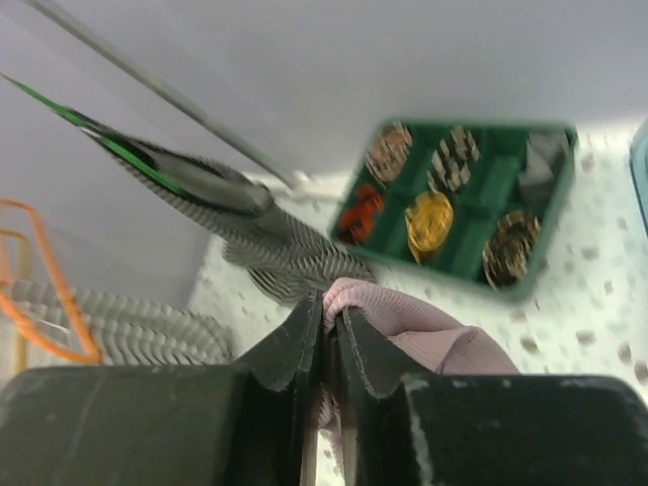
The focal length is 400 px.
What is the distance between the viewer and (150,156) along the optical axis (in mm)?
442

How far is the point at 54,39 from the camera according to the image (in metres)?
0.677

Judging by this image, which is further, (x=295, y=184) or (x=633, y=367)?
(x=295, y=184)

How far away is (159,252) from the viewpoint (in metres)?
0.872

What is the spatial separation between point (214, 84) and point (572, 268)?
0.620 m

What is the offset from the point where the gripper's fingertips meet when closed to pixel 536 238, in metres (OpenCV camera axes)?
(0.250, -0.031, 0.332)

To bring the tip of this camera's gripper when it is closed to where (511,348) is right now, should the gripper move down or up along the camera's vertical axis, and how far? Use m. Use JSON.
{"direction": "down", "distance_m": 0.109}

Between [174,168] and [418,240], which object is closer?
[174,168]

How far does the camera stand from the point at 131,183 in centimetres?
82.3

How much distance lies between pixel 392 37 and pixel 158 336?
22.02 inches

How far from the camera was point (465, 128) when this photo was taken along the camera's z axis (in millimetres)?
589

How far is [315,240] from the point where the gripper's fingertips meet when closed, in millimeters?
557

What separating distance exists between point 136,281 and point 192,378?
2.919 feet

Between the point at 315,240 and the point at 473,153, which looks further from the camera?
the point at 315,240

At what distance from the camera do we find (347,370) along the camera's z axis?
0.251ft

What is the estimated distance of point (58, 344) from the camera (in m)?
0.523

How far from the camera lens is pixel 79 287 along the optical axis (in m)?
0.737

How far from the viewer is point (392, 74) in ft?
1.868

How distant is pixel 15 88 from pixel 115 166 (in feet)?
0.641

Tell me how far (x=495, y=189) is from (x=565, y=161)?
117 millimetres

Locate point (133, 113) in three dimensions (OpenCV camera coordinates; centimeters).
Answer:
(-41.6, -28.3, 82.5)

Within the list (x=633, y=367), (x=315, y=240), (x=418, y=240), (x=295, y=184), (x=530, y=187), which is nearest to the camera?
(x=633, y=367)

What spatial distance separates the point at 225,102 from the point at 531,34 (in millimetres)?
501

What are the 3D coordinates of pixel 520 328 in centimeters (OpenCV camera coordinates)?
(24.1, 10.2, 50.6)

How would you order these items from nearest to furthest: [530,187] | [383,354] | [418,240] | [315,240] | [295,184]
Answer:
1. [383,354]
2. [530,187]
3. [418,240]
4. [315,240]
5. [295,184]

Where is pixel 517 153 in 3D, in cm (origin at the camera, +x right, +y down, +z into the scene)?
(27.1, -14.0, 57.7)

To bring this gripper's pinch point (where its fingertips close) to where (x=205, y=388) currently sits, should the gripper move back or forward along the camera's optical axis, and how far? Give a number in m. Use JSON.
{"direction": "back", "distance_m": 0.117}
